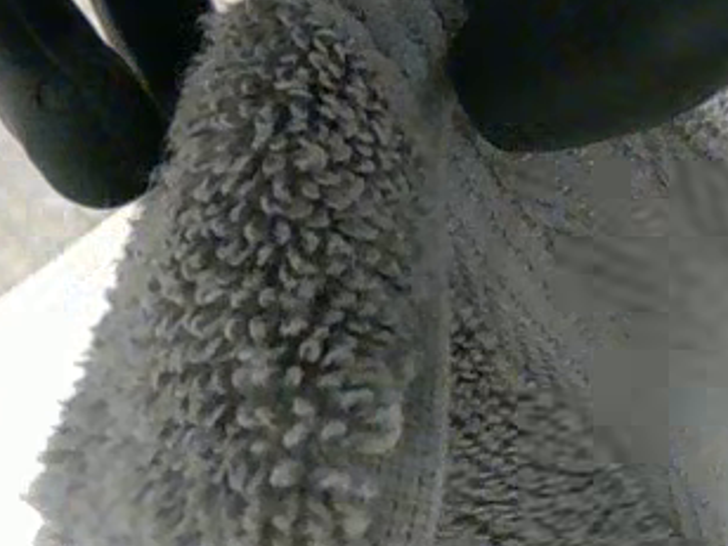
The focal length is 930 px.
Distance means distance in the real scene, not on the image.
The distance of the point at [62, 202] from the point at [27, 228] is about 29 millimetres.
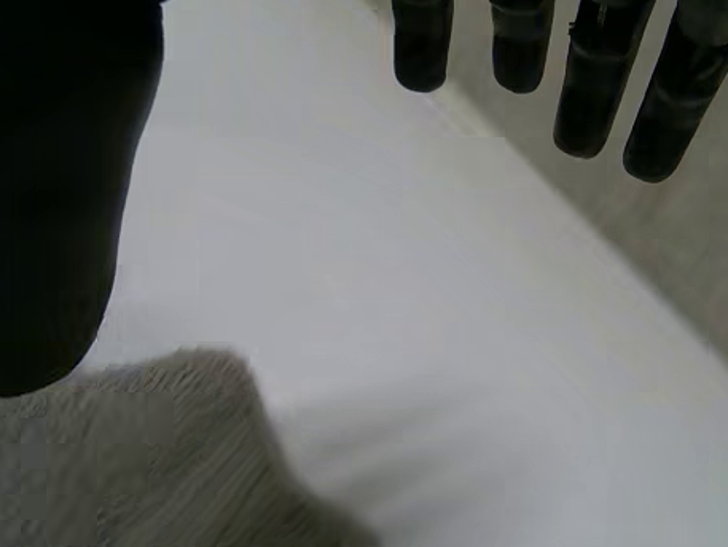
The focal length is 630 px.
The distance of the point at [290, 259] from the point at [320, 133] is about 185 millimetres.
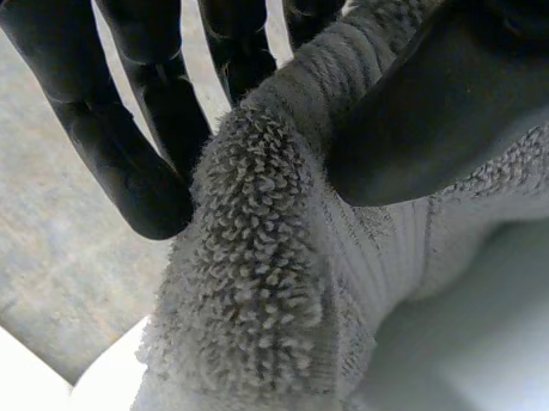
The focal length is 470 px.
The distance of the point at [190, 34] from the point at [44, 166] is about 259 millimetres.
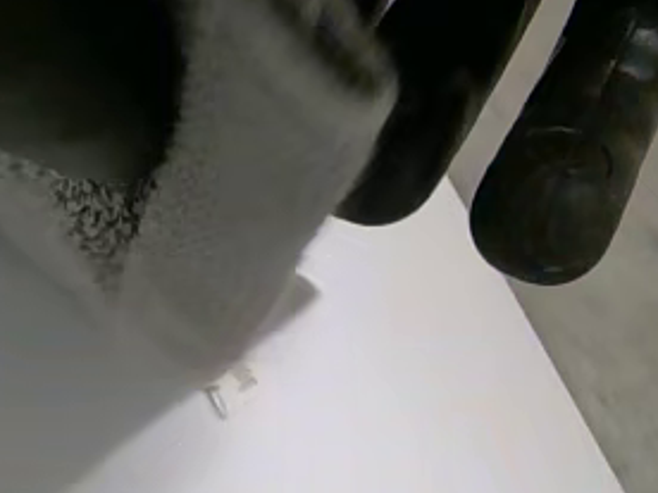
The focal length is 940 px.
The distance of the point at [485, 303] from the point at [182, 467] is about 349 millimetres.
